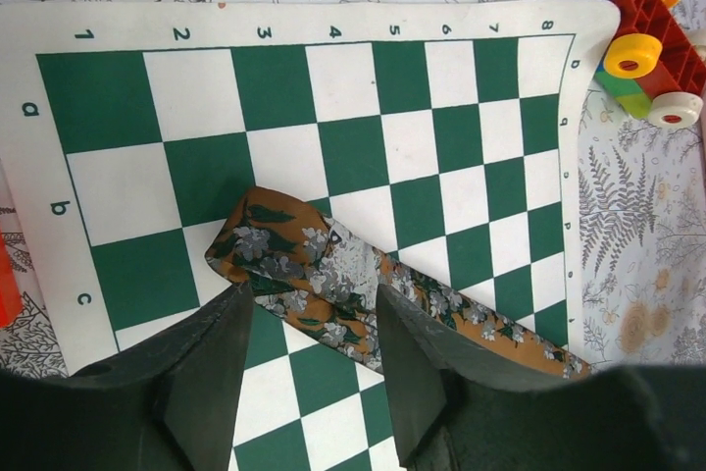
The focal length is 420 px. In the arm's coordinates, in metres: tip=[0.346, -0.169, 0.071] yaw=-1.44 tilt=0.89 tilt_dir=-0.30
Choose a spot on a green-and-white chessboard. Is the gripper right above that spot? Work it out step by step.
Green-and-white chessboard: at (386, 110)
Going straight down, the gripper lands at: (285, 282)
Error right in the picture ~ 0.073 m
Error up in the picture ~ 0.081 m
Picture right, in the arm's axes = (cos(yaw), sin(yaw)) = (cos(-1.44), sin(-1.44)) = (0.130, -0.991)
Picture up, in the arm's axes = (-sin(yaw), cos(yaw)) = (0.991, 0.130)
Move = error right * picture right + error up * picture up = 0.073 * (0.130, -0.991) + 0.081 * (0.991, 0.130) = (0.090, -0.062) m
New position = tip + move = (0.346, -0.169) + (0.090, -0.062) = (0.436, -0.231) m
Distance to move = sqrt(0.090**2 + (-0.062)**2) = 0.109 m
Lined up (within 0.02 m)? 0.109 >= 0.02, so no
